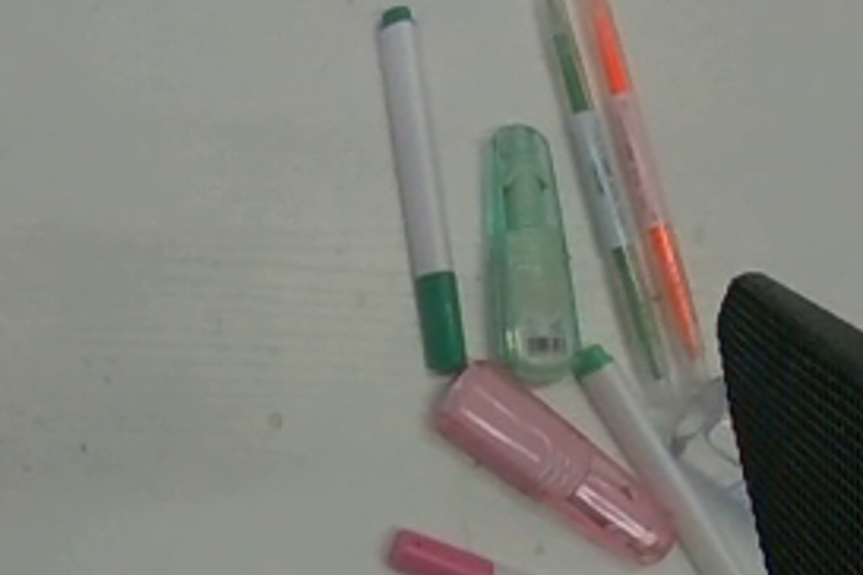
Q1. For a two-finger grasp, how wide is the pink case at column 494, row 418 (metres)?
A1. Approx. 0.024 m

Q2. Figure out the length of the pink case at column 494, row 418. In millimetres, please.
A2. Approx. 86 mm

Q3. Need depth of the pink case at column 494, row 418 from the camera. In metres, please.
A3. Approx. 0.378 m

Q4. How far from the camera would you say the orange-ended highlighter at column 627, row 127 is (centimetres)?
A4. Approx. 42.5 cm

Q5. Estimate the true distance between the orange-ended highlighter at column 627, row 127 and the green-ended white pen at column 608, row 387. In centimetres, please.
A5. Approx. 9.0 cm

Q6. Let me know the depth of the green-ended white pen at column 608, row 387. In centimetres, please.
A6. Approx. 39.5 cm

